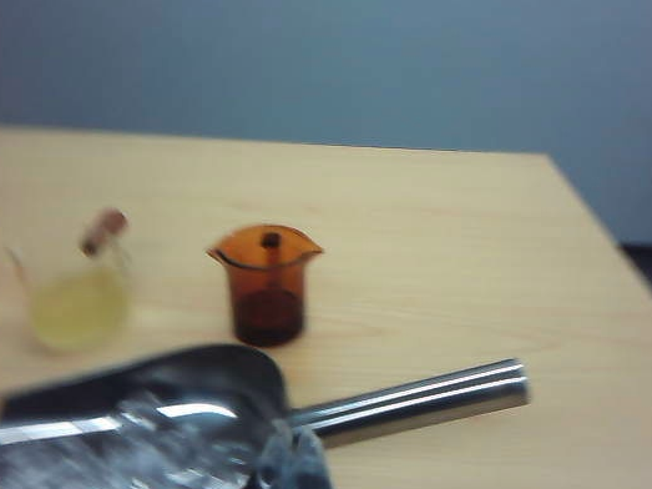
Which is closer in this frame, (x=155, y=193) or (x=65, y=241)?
(x=65, y=241)

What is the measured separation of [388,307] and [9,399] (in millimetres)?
236

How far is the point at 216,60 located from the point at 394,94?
21.61 inches

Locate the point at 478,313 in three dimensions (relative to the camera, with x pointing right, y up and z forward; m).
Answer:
(0.108, -0.049, 0.401)

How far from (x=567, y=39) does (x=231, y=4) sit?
3.260 feet

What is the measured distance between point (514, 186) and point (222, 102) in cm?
133.1

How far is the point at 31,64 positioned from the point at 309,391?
1788 millimetres

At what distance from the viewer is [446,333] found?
1.252ft

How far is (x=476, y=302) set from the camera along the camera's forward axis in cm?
41.4

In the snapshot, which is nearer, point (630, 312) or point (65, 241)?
point (630, 312)

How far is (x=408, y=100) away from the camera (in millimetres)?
1743

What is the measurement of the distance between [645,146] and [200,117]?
1436 mm

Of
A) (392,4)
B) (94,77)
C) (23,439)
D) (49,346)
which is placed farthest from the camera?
(94,77)

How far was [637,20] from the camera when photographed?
1620 mm

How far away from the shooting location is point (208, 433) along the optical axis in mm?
276

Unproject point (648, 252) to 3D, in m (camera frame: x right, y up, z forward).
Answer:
(1.148, -0.029, 1.984)

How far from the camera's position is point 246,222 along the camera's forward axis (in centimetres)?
52.7

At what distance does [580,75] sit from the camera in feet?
5.579

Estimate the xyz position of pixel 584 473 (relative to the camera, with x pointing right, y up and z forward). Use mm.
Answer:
(129, -114, 283)

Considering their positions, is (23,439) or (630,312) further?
(630,312)

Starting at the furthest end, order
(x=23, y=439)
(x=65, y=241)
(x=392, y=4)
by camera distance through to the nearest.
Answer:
(x=392, y=4) → (x=65, y=241) → (x=23, y=439)

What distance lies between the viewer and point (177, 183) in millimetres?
607

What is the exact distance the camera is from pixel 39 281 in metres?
0.441
